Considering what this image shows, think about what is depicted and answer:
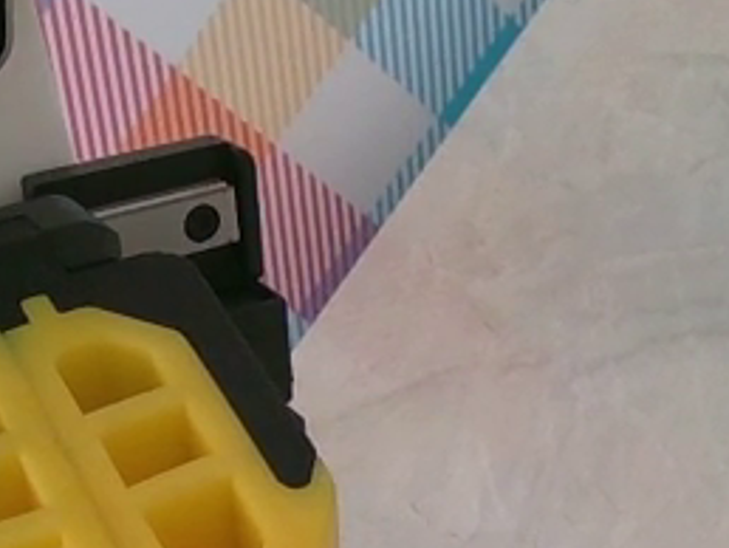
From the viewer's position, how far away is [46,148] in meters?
0.155

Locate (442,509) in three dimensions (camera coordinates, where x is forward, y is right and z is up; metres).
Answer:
(0.520, 0.036, -0.112)

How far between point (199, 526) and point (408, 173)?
724 mm

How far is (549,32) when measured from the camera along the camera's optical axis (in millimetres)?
730

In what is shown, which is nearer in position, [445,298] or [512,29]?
[445,298]

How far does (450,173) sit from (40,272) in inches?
23.54

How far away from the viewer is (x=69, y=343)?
12.3 centimetres

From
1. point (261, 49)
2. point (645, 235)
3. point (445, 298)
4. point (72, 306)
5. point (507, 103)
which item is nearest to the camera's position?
point (72, 306)

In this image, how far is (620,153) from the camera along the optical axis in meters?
0.585

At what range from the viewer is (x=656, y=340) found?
479 mm

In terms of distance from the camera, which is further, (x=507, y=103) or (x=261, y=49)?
(x=261, y=49)

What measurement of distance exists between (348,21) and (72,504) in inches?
27.87

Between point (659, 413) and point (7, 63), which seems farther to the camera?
point (659, 413)

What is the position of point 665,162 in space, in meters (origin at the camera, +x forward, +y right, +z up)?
(0.551, 0.142, 0.052)

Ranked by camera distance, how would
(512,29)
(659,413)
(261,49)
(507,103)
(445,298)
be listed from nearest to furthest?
(659,413) < (445,298) < (507,103) < (261,49) < (512,29)

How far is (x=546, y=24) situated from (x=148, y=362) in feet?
2.149

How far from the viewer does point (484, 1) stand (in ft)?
2.693

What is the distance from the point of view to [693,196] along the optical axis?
0.517 meters

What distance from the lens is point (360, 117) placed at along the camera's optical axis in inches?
31.62

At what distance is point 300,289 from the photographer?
0.812 metres

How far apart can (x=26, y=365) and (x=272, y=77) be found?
2.198 ft

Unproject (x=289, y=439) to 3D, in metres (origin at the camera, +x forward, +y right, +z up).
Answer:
(0.118, -0.008, -0.018)

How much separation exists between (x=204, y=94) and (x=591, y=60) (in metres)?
0.255
